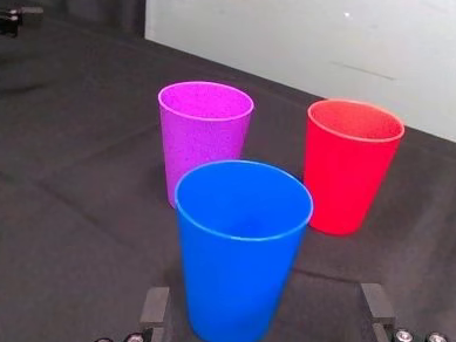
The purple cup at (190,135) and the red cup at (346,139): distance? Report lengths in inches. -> 3.8 inches
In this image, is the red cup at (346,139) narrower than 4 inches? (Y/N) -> Y
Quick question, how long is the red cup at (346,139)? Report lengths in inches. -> 3.7 inches
